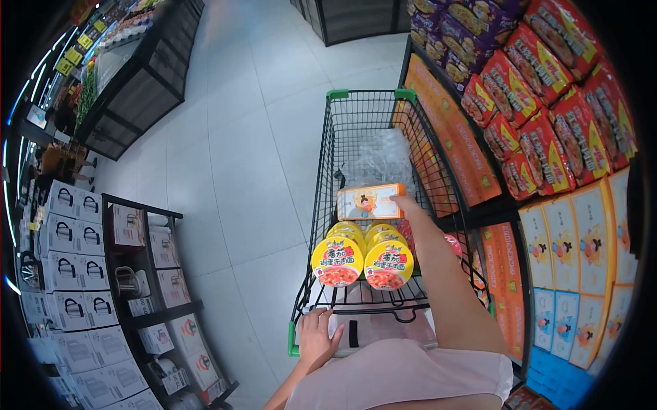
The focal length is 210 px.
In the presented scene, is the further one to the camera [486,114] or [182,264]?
[182,264]

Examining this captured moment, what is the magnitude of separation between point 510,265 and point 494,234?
14.9cm

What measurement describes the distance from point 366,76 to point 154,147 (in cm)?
251.3

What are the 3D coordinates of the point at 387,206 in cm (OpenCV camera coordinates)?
(21.6, 0.5, 69.6)

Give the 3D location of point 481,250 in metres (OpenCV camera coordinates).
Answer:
(0.720, 0.205, 0.745)

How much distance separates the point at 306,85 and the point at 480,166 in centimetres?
158.6

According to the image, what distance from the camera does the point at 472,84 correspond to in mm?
437

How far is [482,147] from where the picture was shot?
0.576m

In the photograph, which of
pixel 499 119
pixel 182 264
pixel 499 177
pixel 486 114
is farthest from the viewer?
pixel 182 264

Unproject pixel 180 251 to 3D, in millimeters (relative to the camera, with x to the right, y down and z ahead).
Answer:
(-1256, 402, 1508)

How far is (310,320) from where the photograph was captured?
0.403 meters

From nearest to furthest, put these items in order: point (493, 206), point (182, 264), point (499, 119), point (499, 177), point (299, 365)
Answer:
point (299, 365) < point (499, 119) < point (499, 177) < point (493, 206) < point (182, 264)

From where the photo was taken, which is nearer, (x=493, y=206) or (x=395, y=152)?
(x=493, y=206)

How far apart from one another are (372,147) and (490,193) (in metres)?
0.576

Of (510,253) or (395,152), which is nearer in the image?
(510,253)

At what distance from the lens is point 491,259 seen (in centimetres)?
68.6

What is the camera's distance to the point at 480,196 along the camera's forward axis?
2.232 feet

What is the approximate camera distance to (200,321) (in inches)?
50.85

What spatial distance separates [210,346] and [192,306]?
1.233ft

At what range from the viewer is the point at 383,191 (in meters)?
0.707

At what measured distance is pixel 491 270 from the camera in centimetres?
68.6

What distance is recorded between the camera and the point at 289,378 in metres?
0.335

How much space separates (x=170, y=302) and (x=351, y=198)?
136.8 cm
